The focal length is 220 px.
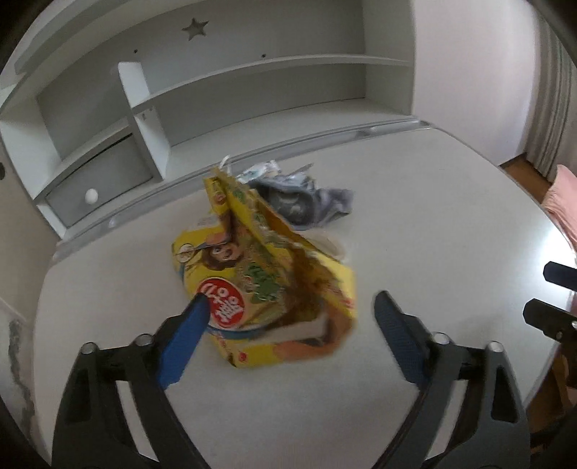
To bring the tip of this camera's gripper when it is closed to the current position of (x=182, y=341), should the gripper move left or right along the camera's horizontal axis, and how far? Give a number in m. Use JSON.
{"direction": "left", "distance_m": 0.043}

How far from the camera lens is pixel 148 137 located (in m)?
0.259

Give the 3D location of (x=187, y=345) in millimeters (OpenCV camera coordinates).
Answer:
(-43, 47, 78)

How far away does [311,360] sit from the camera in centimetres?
12.6

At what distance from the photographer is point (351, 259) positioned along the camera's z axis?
0.568 ft

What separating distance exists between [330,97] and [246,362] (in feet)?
1.751

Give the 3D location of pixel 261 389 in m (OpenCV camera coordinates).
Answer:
(-0.018, 0.099, 0.116)

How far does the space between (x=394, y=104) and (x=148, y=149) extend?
1.633 feet

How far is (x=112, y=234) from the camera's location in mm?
235

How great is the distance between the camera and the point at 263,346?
112 millimetres

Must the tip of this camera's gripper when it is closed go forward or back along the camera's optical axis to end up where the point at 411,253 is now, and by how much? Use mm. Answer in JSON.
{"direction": "forward", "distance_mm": 38}

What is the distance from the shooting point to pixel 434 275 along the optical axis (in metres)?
0.151

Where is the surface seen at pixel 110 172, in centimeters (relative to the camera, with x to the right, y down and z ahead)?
(-28.3, -9.8, 25.6)

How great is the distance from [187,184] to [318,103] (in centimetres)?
35.7

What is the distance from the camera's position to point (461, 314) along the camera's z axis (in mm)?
125

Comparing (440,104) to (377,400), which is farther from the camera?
(440,104)

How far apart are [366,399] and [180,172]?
355mm

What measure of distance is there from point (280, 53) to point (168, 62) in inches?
8.76

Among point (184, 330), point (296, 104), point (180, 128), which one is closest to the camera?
point (184, 330)

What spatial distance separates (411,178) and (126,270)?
0.346 meters

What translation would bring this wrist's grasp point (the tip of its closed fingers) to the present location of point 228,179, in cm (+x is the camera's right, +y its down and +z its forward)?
(-4.1, -7.2, 1.3)

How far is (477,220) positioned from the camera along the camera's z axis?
0.179 metres

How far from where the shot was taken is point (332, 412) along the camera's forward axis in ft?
0.331

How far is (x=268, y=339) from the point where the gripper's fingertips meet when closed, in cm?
3.2

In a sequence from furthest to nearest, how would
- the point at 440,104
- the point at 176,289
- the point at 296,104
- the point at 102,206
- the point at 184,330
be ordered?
the point at 440,104
the point at 296,104
the point at 102,206
the point at 176,289
the point at 184,330
